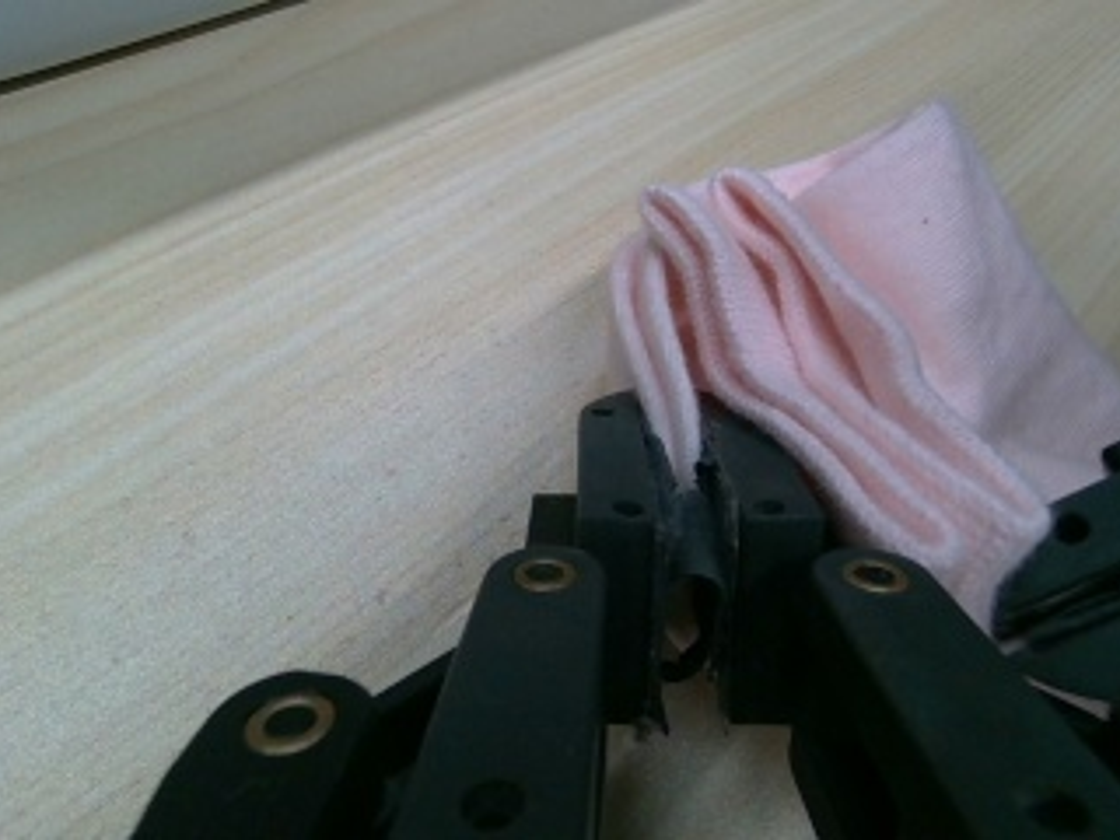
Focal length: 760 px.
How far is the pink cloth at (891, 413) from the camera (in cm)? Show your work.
Real size ≈ 6.1 cm
Opposite edges: (736, 168), (996, 579)
Apparent size = √((996 − 736)² + (579 − 168)²) = 486 px
Depth = focal length × real size ÷ apparent size = 760 × 6.1 ÷ 486 = 9.5 cm
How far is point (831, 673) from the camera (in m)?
0.066
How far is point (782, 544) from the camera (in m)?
0.075
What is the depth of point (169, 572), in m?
0.098
